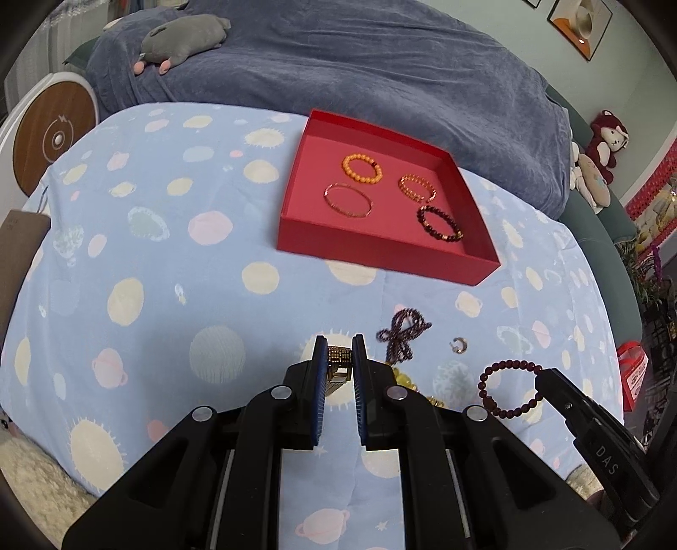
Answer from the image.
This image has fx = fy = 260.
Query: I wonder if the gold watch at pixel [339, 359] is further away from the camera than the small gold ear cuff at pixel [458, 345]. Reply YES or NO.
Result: NO
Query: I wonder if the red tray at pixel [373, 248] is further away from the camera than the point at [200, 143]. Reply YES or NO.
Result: NO
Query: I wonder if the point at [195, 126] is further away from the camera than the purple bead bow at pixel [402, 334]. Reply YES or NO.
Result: YES
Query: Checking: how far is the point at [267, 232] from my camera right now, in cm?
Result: 25.5 cm
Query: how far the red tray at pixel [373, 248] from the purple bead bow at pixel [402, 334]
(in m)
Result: 0.084 m
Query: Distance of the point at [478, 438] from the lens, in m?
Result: 0.051 m
